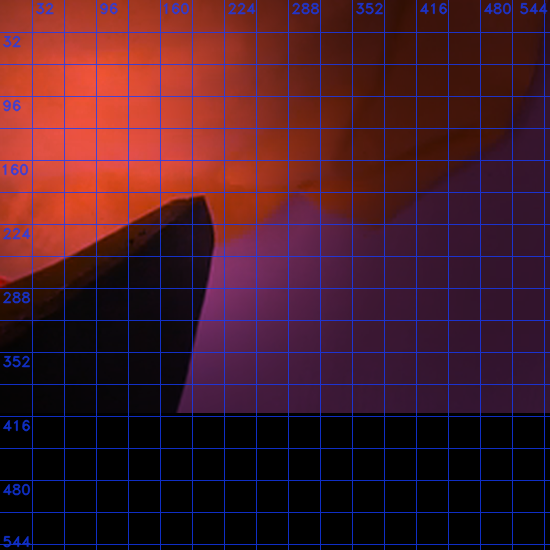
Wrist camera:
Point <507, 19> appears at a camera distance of 14.0 inches.
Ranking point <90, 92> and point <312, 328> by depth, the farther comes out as point <312, 328>.
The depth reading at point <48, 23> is 10.2 inches.
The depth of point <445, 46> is 14.0 inches.
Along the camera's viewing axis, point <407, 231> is 17.2 inches out.
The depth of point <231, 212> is 15.3 inches.
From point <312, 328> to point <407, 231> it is 2.9 inches.
